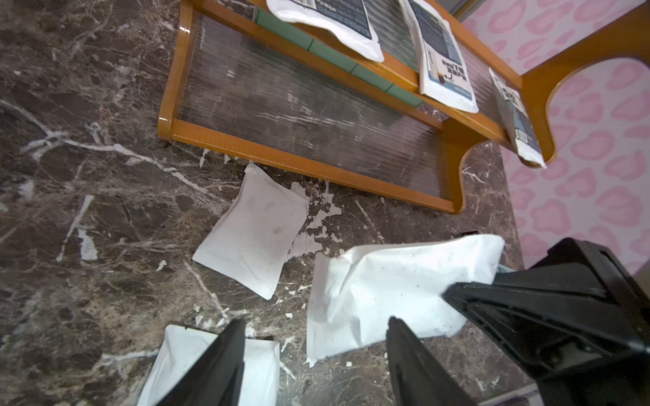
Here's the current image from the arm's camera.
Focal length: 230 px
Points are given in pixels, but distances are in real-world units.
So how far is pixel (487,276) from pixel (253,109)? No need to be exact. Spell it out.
Two hundred ninety-six millimetres.
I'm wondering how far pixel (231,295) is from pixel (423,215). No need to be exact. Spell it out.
Three hundred fifty millimetres.
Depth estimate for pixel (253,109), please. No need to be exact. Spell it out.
Three hundred three millimetres.
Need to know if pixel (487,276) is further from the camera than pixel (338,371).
Nope.
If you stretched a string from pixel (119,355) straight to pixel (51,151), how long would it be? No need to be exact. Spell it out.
One hundred seventy-seven millimetres.
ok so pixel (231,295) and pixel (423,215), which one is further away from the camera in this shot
Pixel (423,215).
